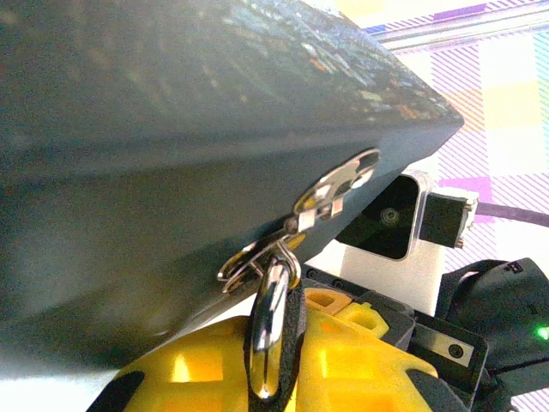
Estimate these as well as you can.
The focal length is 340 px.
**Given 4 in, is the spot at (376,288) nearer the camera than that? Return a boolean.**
false

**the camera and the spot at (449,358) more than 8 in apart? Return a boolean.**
false

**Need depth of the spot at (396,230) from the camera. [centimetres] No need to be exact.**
16

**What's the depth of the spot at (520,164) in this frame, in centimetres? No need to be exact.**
61

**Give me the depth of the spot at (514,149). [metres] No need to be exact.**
0.62

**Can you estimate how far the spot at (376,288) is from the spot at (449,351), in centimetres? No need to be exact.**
4

